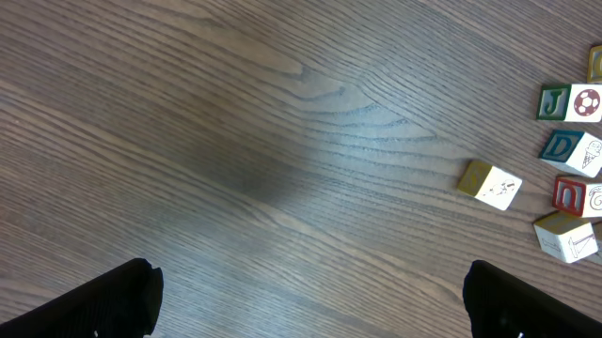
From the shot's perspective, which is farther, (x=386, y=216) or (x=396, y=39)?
(x=386, y=216)

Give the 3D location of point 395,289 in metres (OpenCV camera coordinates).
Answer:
(0.092, 0.118, 0.299)

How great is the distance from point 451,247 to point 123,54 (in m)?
0.338

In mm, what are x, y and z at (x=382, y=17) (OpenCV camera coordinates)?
(67, -127, 252)

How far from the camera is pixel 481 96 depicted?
26.8cm

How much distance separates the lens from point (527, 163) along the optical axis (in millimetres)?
282

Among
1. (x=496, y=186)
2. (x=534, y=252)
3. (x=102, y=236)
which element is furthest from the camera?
(x=534, y=252)

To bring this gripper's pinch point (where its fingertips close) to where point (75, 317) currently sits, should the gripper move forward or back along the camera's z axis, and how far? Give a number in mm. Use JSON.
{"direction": "back", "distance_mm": 27}

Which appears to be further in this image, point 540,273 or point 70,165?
point 540,273

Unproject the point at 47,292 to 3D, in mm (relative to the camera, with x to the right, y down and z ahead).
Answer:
(-236, 114, 281)

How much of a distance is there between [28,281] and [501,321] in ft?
1.207

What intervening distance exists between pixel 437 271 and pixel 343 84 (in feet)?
0.665

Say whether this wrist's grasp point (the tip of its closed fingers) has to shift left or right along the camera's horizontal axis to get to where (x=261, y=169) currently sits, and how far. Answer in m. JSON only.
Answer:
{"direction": "left", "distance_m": 0.035}

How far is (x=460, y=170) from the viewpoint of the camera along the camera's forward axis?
280mm

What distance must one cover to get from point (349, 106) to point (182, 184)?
0.161 metres

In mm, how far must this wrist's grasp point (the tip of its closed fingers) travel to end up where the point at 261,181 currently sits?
181

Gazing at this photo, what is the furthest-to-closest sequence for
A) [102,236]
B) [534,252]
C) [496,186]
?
[534,252], [102,236], [496,186]

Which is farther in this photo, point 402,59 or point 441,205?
point 441,205

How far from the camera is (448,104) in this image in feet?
0.879

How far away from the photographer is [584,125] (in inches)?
10.96

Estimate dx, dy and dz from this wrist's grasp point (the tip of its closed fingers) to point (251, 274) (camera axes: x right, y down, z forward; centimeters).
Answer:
(-4.6, 6.5, 19.2)

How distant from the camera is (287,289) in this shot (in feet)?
0.960

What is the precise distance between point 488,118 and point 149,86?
0.969 feet

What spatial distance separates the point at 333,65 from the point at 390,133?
0.255 ft

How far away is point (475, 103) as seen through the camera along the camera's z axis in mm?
269

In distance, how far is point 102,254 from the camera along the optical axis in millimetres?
276

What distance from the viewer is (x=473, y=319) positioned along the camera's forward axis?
0.087 m
